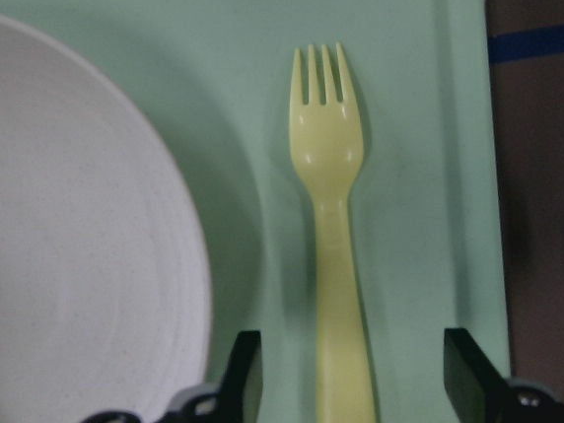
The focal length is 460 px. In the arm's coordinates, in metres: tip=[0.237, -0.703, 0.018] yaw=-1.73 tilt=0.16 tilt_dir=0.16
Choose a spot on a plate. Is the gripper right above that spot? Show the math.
Plate: at (105, 275)
Spot straight below the gripper: (351, 346)
Gap right in the image ≈ -0.092 m
Gap up in the image ≈ 0.027 m
Image right, in the arm's axes = (cos(yaw), sin(yaw)) = (cos(-1.73), sin(-1.73)) = (-0.159, -0.987)
Image up, in the arm's axes = (-sin(yaw), cos(yaw)) = (0.987, -0.159)
Move = gap right · image right + gap up · image up = -0.092 · (-0.159, -0.987) + 0.027 · (0.987, -0.159) = (0.041, 0.087) m
New position = tip + move = (0.237, -0.703) + (0.041, 0.087) = (0.278, -0.616) m
Distance to move = √(0.041² + 0.087²) = 0.096 m
Lined up (within 0.02 m)? 0.096 ≥ 0.02, so no
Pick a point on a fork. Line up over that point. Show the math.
Fork: at (325, 131)
Spot straight below the gripper: (351, 346)
Gap right in the image ≈ -0.007 m
Gap up in the image ≈ 0.078 m
Image right, in the arm's axes = (cos(yaw), sin(yaw)) = (cos(-1.73), sin(-1.73)) = (-0.159, -0.987)
Image up, in the arm's axes = (-sin(yaw), cos(yaw)) = (0.987, -0.159)
Move = gap right · image right + gap up · image up = -0.007 · (-0.159, -0.987) + 0.078 · (0.987, -0.159) = (0.078, -0.005) m
New position = tip + move = (0.237, -0.703) + (0.078, -0.005) = (0.315, -0.708) m
Distance to move = √(0.078² + (-0.005)²) = 0.078 m
Lined up already (within 0.02 m)? 0.078 ≥ 0.02, so no
